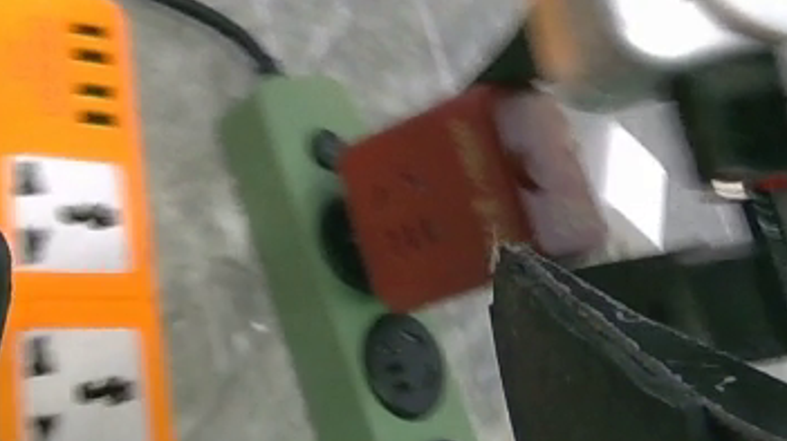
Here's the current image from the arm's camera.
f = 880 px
- To grab the orange power strip at column 61, row 265, should the operator jog the gripper to the left or right, as seen in the camera image?
- left
- If this photo were mirrored horizontally, on which side of the red cube at column 431, row 202 would the gripper appear, right or left?
- right
- If this shot were printed on clear film and looked at from the back, would the green strip at column 386, row 421 appear on the right or left of the orange power strip at column 61, row 265?
- left
